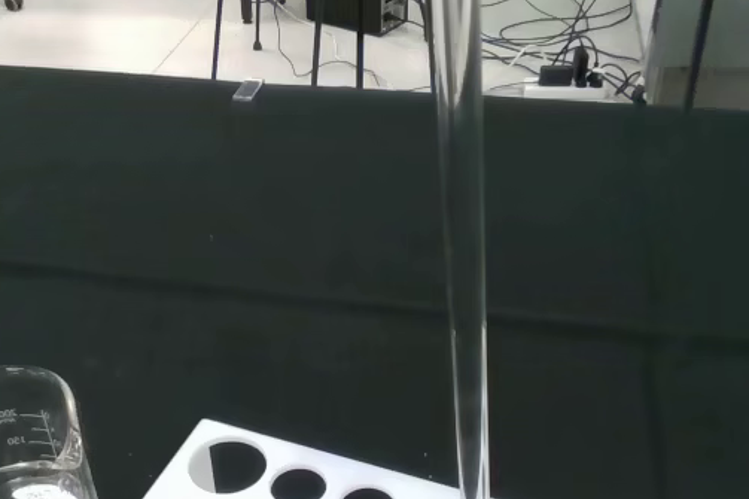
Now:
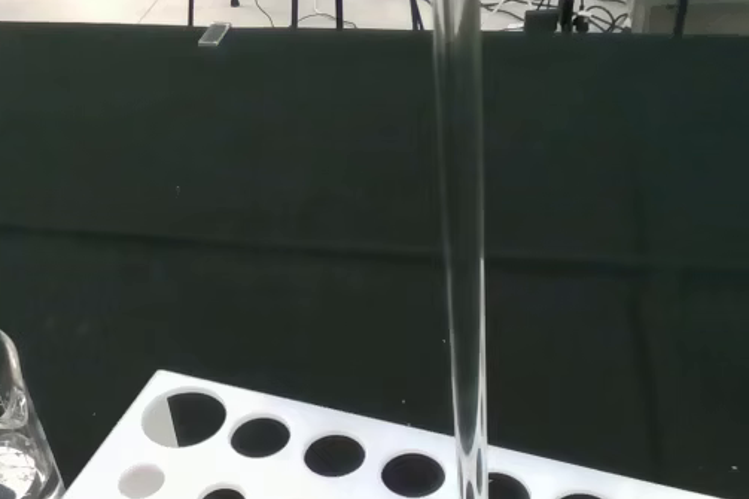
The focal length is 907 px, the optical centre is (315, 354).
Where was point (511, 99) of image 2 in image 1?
[531, 165]
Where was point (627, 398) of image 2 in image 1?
[638, 461]
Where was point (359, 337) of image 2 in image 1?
[383, 390]
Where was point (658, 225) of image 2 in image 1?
[670, 294]
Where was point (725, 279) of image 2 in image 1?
[733, 349]
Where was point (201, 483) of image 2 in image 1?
out of view
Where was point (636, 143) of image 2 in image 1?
[650, 214]
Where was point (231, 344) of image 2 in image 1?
[261, 392]
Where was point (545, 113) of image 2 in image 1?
[563, 181]
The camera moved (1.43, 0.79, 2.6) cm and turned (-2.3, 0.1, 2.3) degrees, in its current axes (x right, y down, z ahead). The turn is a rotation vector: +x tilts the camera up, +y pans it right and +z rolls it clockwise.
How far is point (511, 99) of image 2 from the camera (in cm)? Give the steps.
Match in image 1: (531, 165)
Lens distortion: small
Corrected for the turn = (531, 165) rotated by (2.3, -0.1, -2.3) degrees = (523, 118)
Parallax in y = 118 − 99 = 19 px
Pixels from centre = 118 − 354 = -236 px
Depth = (focal length × move down − pixels from centre × move ahead) / parallax = (907 × 0.79 − (-236) × 2.6) / 19 = (716.53 − (-613.6)) / 19 = 1330.13 / 19 = 70.0 cm
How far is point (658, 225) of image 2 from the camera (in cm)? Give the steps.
Match in image 1: (670, 294)
Lens distortion: small
Corrected for the turn = (670, 294) rotated by (2.3, -0.1, -2.3) degrees = (666, 243)
Parallax in y = 243 − 225 = 18 px
Pixels from centre = 243 − 354 = -111 px
Depth = (focal length × move down − pixels from centre × move ahead) / parallax = (907 × 0.79 − (-111) × 2.6) / 18 = (716.53 − (-288.6)) / 18 = 1005.13 / 18 = 55.8 cm
